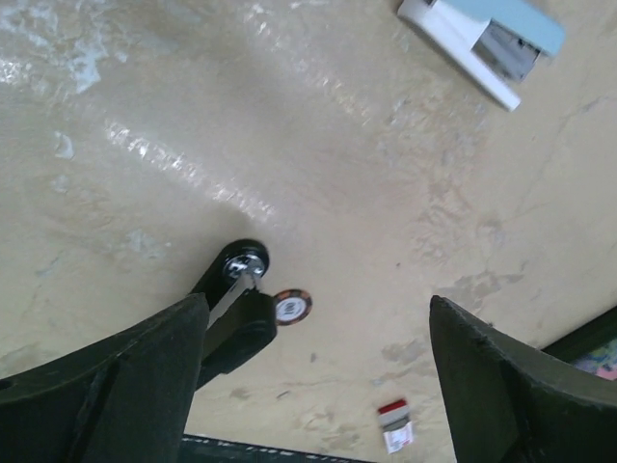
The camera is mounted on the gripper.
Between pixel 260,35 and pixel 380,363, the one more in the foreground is pixel 260,35.
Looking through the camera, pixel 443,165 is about 30.8 cm away.
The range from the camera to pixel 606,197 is 39.3 cm.
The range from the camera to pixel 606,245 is 44.5 cm.
